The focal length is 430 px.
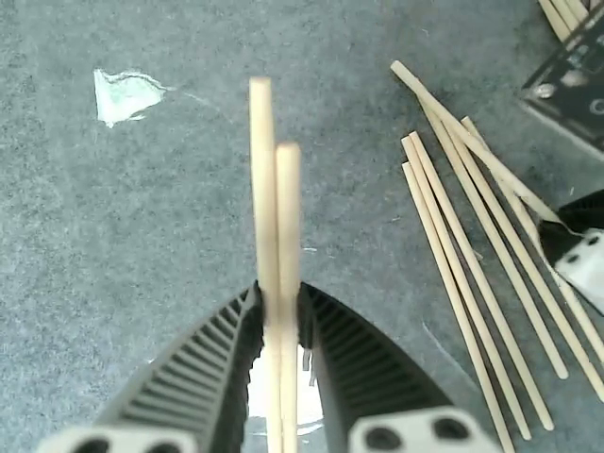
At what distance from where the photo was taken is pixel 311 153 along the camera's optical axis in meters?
0.257

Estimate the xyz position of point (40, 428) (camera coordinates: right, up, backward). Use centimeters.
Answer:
(-17.9, -13.9, -29.3)

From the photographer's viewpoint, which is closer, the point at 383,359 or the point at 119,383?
the point at 383,359

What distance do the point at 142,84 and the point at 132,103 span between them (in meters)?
0.013

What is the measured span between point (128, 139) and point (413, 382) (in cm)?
23.9

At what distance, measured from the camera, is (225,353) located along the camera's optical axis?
9.7 centimetres

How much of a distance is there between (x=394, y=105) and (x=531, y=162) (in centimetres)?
8.5

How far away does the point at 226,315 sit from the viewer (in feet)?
0.369

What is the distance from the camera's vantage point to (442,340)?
25.9 centimetres

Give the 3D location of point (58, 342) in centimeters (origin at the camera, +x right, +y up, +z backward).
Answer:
(-16.1, -7.6, -28.6)

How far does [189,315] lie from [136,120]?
12.7 cm

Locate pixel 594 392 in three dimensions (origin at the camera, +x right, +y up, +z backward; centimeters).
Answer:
(17.6, -9.8, -25.4)

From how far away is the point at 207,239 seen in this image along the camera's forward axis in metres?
0.269

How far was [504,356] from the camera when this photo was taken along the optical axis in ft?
0.843

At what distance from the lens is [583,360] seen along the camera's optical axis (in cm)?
25.2

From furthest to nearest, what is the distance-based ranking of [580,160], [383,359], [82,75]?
[82,75] > [580,160] > [383,359]

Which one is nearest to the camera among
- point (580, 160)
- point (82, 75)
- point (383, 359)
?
point (383, 359)

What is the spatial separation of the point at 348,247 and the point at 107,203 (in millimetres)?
156

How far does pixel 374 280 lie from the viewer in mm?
260

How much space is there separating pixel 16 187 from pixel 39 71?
2.98 inches

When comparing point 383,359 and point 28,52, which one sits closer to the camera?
point 383,359

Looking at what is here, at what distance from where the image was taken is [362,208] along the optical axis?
0.843ft

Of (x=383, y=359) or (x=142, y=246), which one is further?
(x=142, y=246)
